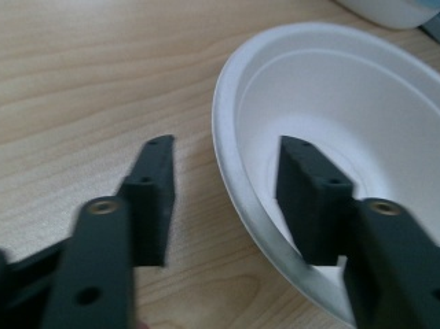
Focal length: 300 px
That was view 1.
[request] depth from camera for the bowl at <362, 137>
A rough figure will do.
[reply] About 17 centimetres.
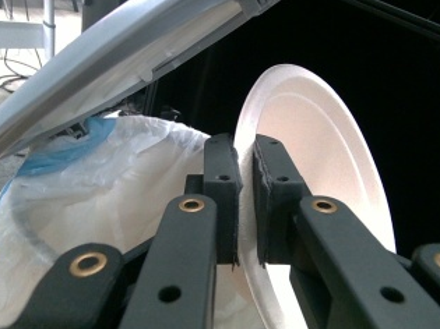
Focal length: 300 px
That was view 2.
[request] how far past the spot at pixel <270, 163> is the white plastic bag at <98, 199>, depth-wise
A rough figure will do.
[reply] About 15 centimetres.
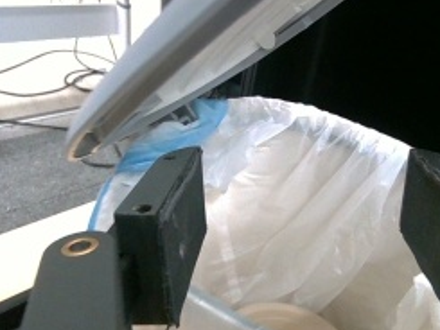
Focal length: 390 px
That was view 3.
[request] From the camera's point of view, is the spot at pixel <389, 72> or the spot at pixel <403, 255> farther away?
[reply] The spot at pixel <389, 72>.
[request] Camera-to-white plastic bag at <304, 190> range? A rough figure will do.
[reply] About 30 centimetres.
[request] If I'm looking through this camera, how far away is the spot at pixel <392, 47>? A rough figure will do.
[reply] About 96 centimetres.
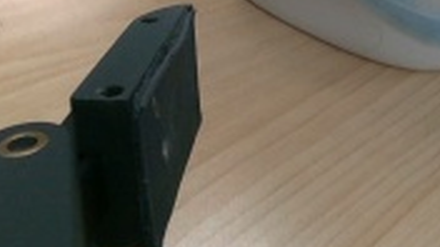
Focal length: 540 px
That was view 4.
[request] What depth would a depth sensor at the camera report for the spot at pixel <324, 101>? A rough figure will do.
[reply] About 27 centimetres.
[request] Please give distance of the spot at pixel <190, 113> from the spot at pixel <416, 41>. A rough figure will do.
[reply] About 19 centimetres.
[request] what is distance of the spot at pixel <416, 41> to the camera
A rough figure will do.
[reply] About 26 centimetres.
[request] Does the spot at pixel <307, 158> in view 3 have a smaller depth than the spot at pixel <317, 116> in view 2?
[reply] No.
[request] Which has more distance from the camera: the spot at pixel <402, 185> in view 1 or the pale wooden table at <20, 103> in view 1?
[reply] The spot at pixel <402, 185> in view 1.
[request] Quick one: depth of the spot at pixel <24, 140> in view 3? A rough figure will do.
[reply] About 169 centimetres.
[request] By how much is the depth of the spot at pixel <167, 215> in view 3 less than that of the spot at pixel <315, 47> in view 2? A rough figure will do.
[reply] 96 centimetres.
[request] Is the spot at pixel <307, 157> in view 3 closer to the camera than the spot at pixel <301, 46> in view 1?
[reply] No.
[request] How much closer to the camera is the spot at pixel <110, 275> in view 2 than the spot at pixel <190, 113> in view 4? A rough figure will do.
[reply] 5 centimetres.
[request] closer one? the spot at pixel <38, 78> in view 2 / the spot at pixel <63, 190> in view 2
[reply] The spot at pixel <38, 78> in view 2.
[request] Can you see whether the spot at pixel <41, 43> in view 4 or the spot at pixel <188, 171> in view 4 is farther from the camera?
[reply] The spot at pixel <41, 43> in view 4.
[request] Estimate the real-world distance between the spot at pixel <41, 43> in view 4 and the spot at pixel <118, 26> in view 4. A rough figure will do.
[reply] About 4 centimetres.
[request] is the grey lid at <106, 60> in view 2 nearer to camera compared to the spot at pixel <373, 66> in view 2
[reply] Yes.
